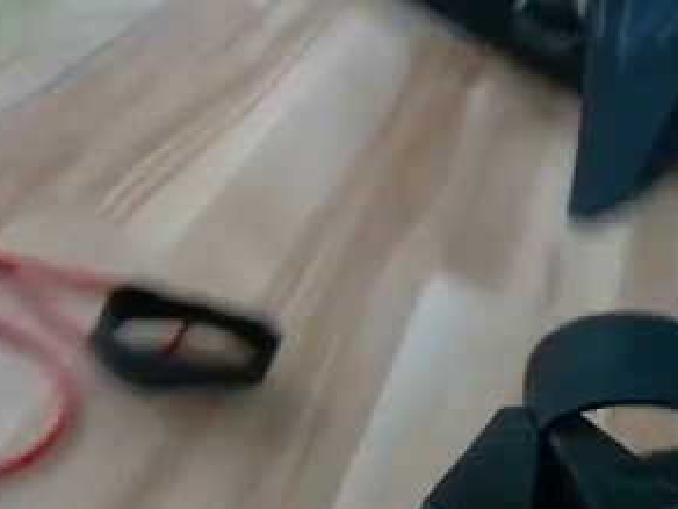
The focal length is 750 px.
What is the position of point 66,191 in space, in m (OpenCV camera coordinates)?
(-0.092, -0.021, 0.281)

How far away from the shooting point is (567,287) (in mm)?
335

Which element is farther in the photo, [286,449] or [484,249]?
[484,249]

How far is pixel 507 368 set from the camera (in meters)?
0.29

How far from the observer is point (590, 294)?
33.9 centimetres

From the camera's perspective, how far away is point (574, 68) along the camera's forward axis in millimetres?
451

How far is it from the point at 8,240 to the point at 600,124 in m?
0.20

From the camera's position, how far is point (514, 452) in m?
0.08

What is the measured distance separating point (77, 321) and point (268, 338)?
0.06m

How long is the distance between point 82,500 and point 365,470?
0.08 meters

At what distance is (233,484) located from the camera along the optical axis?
22.5 centimetres

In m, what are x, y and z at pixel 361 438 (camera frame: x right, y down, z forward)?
(0.008, 0.061, 0.249)

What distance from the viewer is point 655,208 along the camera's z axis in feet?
1.34

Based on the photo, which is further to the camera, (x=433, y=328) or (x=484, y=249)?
(x=484, y=249)

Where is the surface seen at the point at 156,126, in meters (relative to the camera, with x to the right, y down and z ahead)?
(-0.070, -0.050, 0.318)

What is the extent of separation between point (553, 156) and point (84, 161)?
0.24 metres

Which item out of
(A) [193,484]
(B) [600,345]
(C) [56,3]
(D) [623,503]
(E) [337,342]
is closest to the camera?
(D) [623,503]

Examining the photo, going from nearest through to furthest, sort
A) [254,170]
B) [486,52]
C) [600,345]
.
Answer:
[600,345]
[254,170]
[486,52]

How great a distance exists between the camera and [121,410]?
23.2 centimetres

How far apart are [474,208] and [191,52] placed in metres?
0.14

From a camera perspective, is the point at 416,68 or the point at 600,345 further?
the point at 416,68

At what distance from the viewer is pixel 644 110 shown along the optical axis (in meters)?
0.12

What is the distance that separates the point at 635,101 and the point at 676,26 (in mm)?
17
